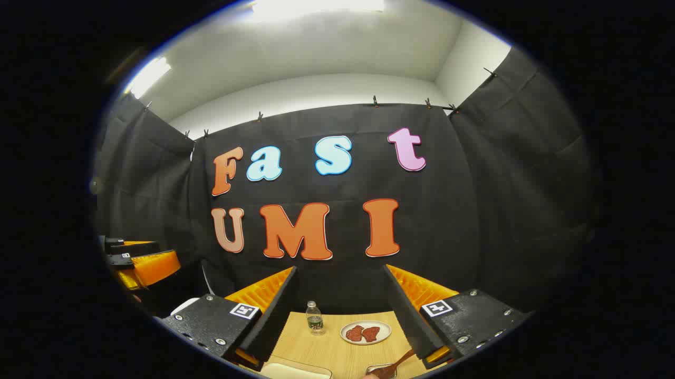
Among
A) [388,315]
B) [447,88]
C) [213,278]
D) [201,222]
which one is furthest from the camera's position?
[447,88]

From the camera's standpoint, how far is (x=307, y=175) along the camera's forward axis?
2.682 feet

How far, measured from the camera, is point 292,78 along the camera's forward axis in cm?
156.0

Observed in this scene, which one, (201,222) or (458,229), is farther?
(201,222)

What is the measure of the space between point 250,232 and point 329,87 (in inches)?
69.04

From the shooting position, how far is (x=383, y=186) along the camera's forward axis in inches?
30.25

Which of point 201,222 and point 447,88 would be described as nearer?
point 201,222

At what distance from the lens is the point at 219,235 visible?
79.7 cm

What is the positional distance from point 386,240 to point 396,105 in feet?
2.927

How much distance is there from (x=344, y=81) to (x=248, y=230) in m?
1.925

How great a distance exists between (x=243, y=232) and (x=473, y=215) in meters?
1.240

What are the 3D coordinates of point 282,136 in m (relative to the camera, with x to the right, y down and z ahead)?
(-0.328, -0.373, 0.886)

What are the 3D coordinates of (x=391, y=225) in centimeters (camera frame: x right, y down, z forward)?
(23.7, 16.7, 73.0)

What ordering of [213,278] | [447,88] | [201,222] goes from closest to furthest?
[213,278]
[201,222]
[447,88]

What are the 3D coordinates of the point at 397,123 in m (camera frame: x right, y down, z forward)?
(0.331, -0.450, 0.839)

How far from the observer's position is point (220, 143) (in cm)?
90.8

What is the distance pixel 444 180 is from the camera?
73.9cm

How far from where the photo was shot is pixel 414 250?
0.691m

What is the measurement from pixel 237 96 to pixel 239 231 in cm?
188.2

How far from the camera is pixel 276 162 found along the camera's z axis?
846mm

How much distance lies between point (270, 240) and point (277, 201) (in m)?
0.228

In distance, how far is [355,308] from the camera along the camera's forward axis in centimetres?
65.3
